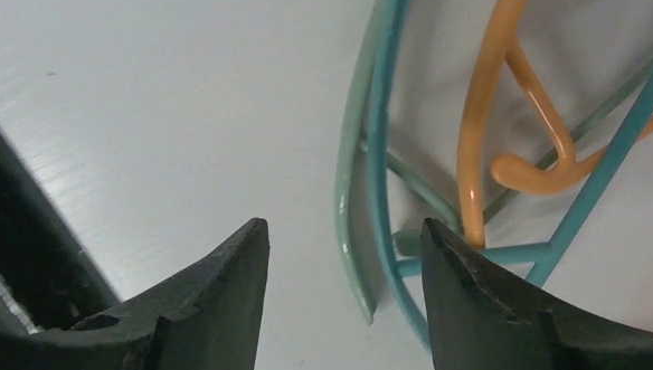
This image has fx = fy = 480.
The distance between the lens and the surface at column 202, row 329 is 0.082 meters.
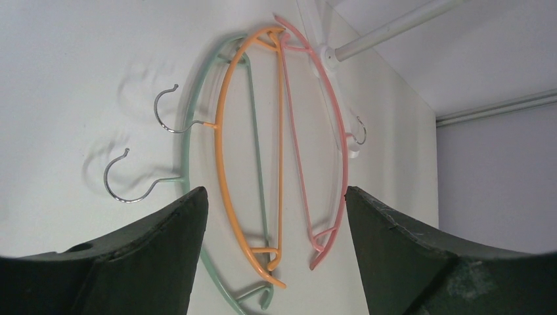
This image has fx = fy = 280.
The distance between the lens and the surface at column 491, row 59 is 0.669 meters.
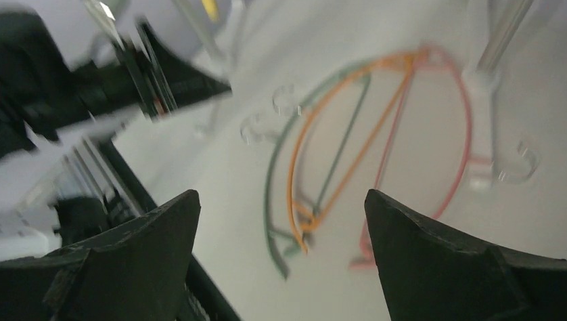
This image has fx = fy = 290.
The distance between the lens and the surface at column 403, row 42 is 0.553 meters.
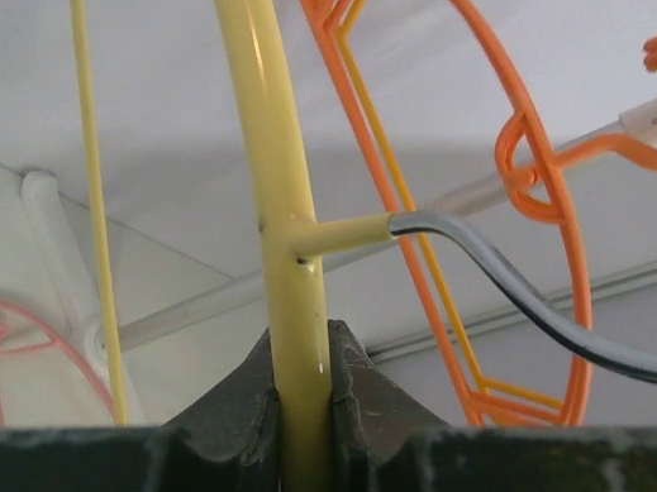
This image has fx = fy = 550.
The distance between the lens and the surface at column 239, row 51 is 0.101 meters.
